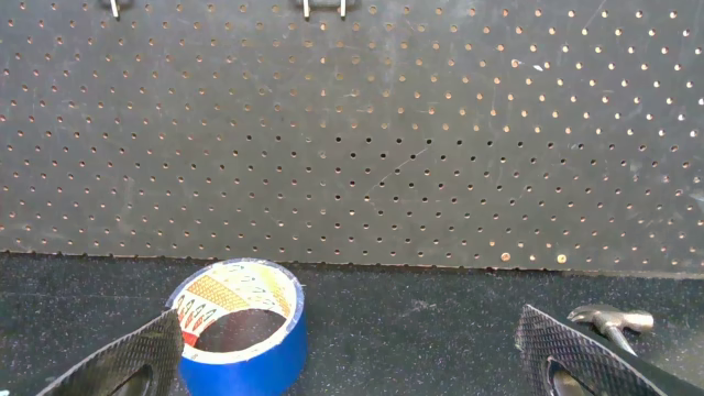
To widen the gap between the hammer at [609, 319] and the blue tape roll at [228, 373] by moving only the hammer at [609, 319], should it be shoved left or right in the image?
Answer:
Right.
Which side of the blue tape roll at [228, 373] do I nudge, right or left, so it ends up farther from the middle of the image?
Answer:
Right.
